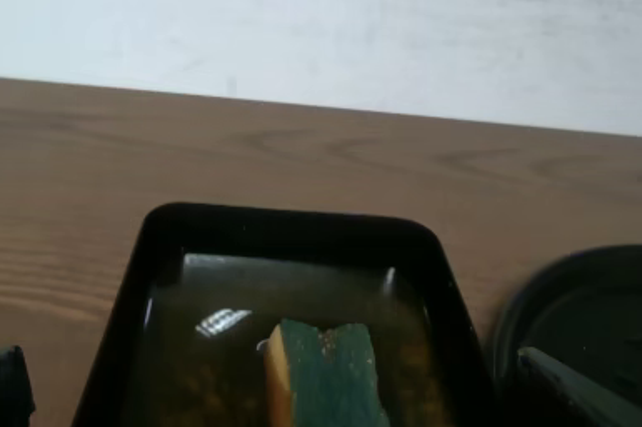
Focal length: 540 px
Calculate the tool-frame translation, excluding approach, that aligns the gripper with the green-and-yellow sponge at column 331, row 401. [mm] right: 29 mm / down: 125 mm
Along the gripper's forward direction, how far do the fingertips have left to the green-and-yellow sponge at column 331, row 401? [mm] ~108 mm
